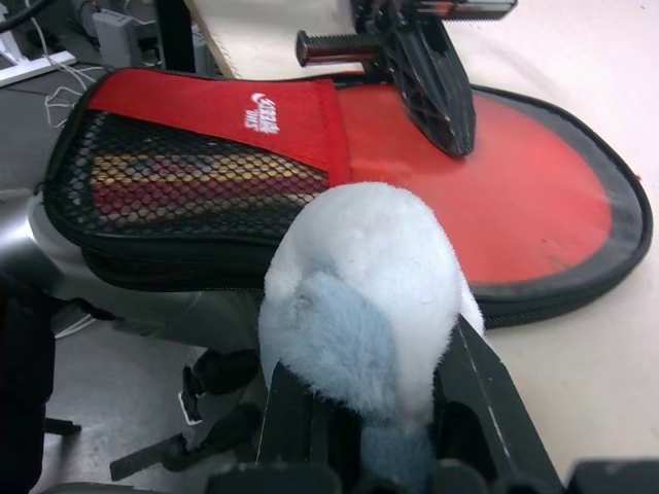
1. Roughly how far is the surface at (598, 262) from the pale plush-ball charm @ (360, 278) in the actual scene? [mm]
My estimate is 147 millimetres.
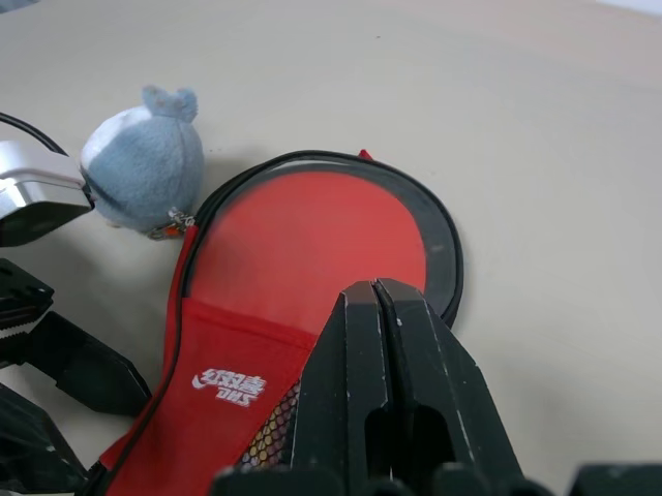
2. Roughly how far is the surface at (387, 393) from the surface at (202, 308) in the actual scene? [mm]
My estimate is 185 millimetres.
